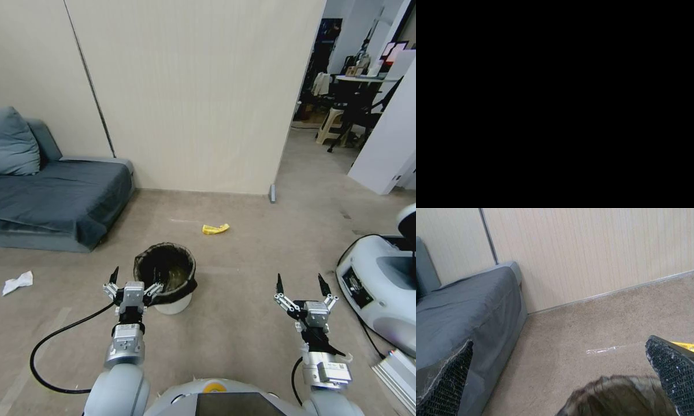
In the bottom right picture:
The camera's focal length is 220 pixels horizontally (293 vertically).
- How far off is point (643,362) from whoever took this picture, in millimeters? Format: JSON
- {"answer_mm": 780}
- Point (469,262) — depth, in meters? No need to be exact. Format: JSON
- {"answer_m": 1.29}
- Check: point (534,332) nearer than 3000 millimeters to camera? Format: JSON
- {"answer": true}
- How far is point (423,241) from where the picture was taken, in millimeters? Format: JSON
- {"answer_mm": 1261}
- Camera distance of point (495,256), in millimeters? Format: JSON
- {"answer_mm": 1248}
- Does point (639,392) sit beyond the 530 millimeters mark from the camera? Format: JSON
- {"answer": false}
